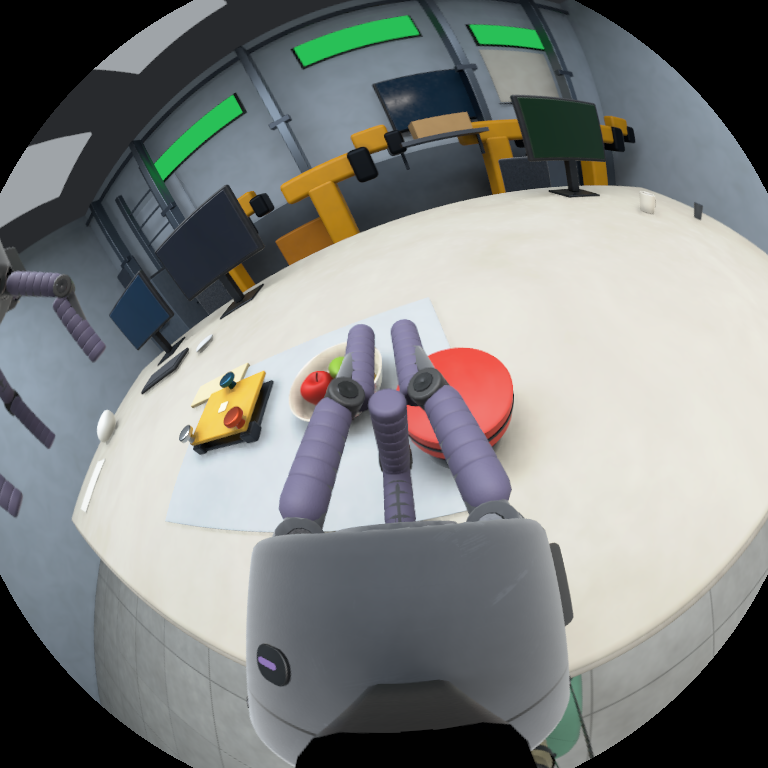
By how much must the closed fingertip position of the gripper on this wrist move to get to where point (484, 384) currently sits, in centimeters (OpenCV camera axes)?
(8.7, 1.5, 8.5)

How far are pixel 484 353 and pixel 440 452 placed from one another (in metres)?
0.105

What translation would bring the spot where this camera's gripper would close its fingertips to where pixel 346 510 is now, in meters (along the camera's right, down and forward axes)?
(-0.042, 0.155, 0.132)

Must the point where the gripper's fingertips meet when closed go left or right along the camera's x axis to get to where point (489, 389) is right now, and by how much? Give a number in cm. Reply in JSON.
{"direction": "right", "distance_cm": 9.0}

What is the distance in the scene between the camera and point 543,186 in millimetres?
1312

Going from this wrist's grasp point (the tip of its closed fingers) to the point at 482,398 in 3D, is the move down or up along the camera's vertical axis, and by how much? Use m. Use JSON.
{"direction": "down", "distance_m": 0.027}

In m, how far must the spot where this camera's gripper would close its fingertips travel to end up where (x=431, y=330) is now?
0.306

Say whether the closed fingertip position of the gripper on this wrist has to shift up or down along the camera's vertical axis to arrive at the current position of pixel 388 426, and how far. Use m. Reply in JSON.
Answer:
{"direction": "down", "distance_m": 0.030}

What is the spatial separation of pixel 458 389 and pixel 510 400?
0.155 ft

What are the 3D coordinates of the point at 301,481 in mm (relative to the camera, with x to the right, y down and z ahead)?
(-22, 26, 63)

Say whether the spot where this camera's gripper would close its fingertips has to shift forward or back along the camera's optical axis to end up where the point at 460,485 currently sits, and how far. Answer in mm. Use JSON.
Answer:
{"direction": "back", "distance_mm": 66}

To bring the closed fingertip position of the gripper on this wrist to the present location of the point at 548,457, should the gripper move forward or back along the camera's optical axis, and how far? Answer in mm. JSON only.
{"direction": "forward", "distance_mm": 90}

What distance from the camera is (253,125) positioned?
1674 millimetres

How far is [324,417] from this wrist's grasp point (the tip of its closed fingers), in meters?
0.058

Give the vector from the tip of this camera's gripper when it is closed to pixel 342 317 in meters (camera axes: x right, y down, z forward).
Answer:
(-0.095, -0.136, 0.439)

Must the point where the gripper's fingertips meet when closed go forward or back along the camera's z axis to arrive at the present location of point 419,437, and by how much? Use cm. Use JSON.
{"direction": "forward", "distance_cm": 7.7}

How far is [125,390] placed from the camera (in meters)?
2.625

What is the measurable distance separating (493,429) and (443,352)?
0.101 m

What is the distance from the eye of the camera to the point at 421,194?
255.0cm

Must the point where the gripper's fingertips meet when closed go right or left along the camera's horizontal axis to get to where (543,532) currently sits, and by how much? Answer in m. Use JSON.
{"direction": "right", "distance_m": 0.034}
